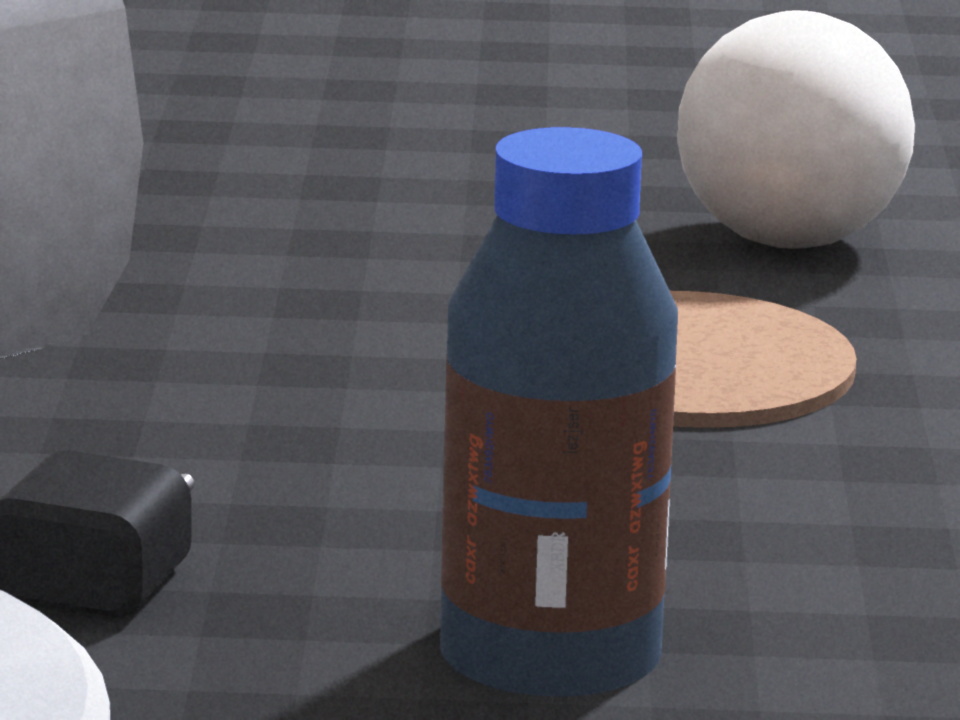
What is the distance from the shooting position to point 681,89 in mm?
1159

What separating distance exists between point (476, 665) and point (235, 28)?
1.613 feet

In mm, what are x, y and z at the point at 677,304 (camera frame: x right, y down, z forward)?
(53, -15, 963)

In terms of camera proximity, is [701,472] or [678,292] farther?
[678,292]

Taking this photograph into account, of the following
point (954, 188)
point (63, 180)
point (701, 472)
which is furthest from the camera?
point (954, 188)

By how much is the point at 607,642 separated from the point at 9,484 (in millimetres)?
172

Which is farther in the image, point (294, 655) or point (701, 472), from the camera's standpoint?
point (701, 472)

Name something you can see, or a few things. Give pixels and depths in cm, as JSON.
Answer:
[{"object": "bottle", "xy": [558, 427], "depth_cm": 73.2}, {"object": "plug", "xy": [93, 532], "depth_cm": 77.6}]

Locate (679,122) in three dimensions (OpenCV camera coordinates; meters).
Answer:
(0.056, -0.067, 1.008)

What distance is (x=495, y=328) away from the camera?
0.730 meters

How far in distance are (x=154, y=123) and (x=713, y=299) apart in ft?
0.739

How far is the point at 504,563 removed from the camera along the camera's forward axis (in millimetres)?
746

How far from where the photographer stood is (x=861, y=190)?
3.246 feet

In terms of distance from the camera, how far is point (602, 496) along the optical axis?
29.11 inches

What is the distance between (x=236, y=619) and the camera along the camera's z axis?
0.785m

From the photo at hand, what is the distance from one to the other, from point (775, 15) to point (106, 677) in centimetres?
33.7

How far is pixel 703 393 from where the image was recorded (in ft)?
2.967

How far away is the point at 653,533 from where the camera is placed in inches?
29.64
